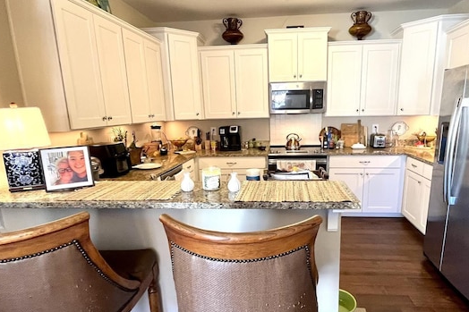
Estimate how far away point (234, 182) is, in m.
1.22
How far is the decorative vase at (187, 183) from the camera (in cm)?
124.4
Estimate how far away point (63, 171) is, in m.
1.30
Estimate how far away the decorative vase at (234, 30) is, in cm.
379.9
